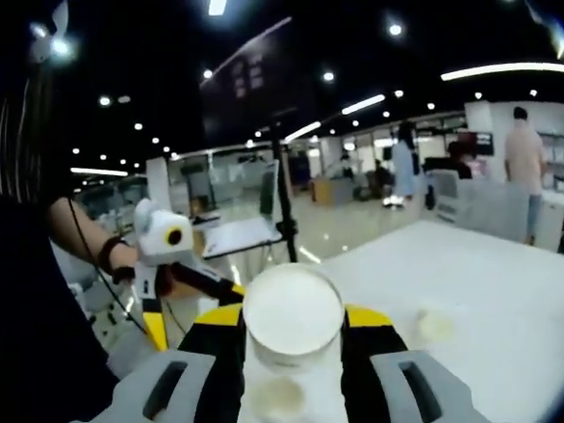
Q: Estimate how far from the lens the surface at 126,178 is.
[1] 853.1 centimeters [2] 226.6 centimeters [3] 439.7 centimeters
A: 3
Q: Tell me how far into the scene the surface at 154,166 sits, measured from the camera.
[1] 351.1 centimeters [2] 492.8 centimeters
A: 2
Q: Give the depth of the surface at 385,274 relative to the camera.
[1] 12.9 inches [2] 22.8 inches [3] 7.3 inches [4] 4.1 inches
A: 2
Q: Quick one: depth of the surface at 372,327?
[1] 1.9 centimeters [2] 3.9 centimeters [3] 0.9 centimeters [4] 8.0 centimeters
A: 4
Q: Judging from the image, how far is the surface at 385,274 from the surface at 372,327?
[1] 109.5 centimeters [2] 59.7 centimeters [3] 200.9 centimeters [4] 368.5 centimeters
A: 2
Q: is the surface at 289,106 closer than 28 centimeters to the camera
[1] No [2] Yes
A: 1
